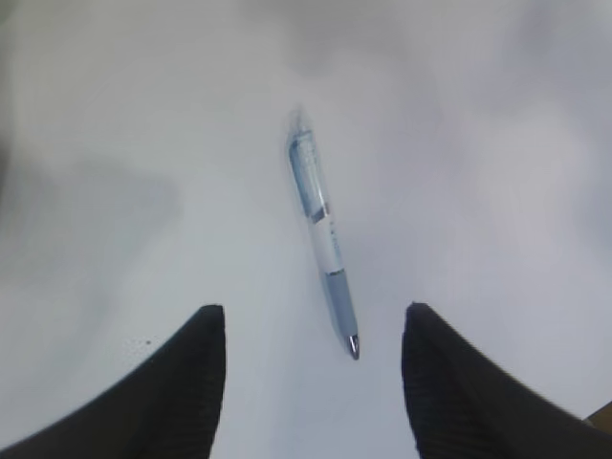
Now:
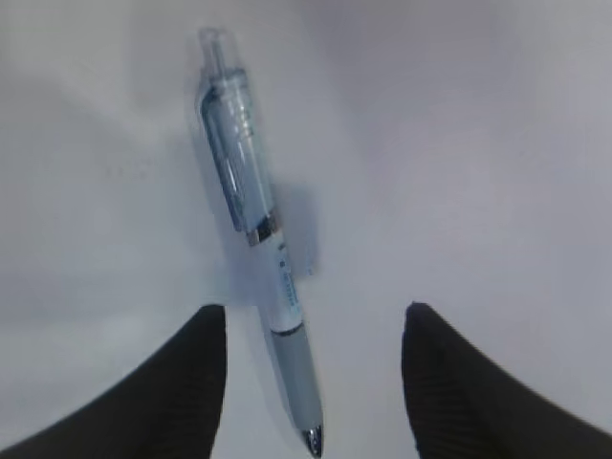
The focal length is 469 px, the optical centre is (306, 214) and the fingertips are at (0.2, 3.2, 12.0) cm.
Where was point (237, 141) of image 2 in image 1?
[307, 166]
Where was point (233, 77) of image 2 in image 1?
[306, 135]
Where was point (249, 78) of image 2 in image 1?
[312, 136]
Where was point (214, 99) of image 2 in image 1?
[296, 146]
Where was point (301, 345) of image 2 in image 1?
[342, 280]
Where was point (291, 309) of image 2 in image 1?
[337, 259]
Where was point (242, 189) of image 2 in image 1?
[309, 193]
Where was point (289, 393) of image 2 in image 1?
[336, 312]
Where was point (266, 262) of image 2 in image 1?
[322, 232]
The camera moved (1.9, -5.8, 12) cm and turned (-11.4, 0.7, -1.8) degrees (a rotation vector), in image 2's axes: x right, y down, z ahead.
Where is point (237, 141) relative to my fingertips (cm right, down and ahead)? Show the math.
Match in image 1: (307, 166)
Lens distortion: small
Without the rotation = (307, 166) rotated by (11.4, -0.7, 1.8) degrees = (304, 68)
Disparity in y = 68 - 141 = -73 px
Pixels from centre = 68 - 214 = -146 px
Depth = (focal length * move down - pixels from centre * move ahead) / disparity = (469 * (-5.8) - (-146) * 12) / (-73) = (-2720.2 - (-1752)) / (-73) = -968.2 / (-73) = 13.3 cm
Right of the camera = (x - centre x) * depth / focal length = (237 - 306) * 13.3 / 469 = -2.0 cm
Down from the camera = (y - centre y) * depth / focal length = (141 - 214) * 13.3 / 469 = -2.1 cm
Offset = (right, down, depth) - fingertips = (-2.0, -2.1, 13.3) - (0.2, 3.2, 12.0) = (-2.2, -5.3, 1.3) cm
Is that point where the fingertips would close? no
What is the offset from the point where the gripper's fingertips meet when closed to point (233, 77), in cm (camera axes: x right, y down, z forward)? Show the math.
Match in image 1: (306, 135)
Lens distortion: small
Without the rotation = (306, 135) rotated by (11.4, -0.7, 1.8) degrees = (304, 34)
Disparity in x = 304 - 233 = 71 px
Pixels from centre = 304 - 306 = -2 px
Depth = (focal length * move right - pixels from centre * move ahead) / disparity = (469 * 1.9 - (-2) * 12) / 71 = (891.1 - (-24)) / 71 = 915.1 / 71 = 12.9 cm
Right of the camera = (x - centre x) * depth / focal length = (233 - 306) * 12.9 / 469 = -2.0 cm
Down from the camera = (y - centre y) * depth / focal length = (77 - 214) * 12.9 / 469 = -3.8 cm
Offset = (right, down, depth) - fingertips = (-2.0, -3.8, 12.9) - (0.2, 3.2, 12.0) = (-2.2, -7.0, 0.9) cm
Is that point where the fingertips would close? no
